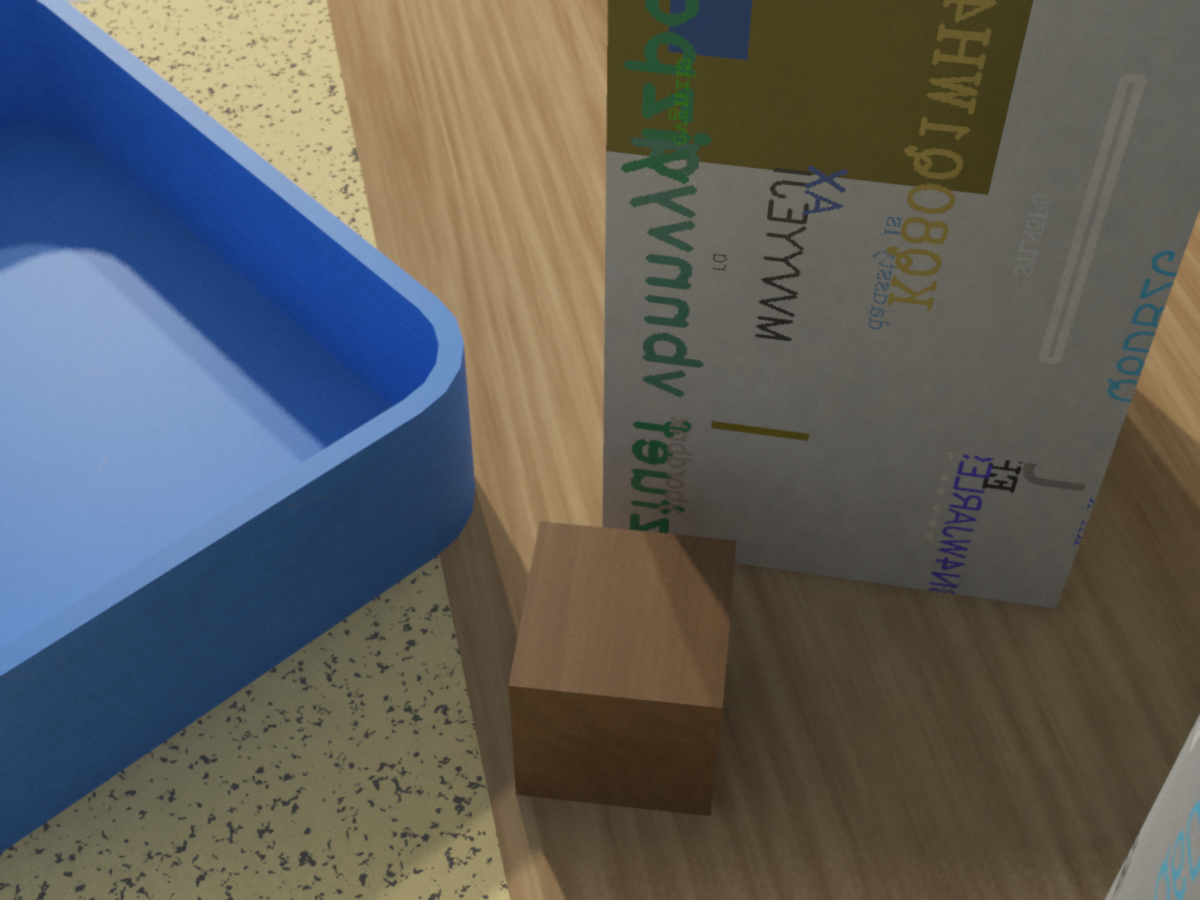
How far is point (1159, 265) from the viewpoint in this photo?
206 mm

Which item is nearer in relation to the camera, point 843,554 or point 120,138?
point 843,554

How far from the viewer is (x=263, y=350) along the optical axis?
0.295 m

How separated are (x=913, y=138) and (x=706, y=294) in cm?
3.8

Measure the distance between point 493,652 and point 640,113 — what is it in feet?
0.304

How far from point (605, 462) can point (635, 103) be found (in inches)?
2.69

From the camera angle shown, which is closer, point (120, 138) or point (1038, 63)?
point (1038, 63)

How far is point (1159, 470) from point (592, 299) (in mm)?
107

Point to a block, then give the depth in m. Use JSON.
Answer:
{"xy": [622, 668], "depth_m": 0.219}

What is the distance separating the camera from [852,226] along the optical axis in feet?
0.690

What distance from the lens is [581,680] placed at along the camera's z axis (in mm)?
217

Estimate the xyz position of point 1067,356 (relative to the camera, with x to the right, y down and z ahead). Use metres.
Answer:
(0.063, -0.013, 0.220)

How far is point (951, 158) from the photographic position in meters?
0.200

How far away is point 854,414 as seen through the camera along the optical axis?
0.236 meters

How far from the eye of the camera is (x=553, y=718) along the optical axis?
22.1 centimetres

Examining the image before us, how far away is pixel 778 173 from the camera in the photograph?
0.677 ft

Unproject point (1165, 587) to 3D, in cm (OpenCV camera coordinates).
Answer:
(9.2, 2.2, 26.4)

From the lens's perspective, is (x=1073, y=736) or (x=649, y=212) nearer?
(x=649, y=212)
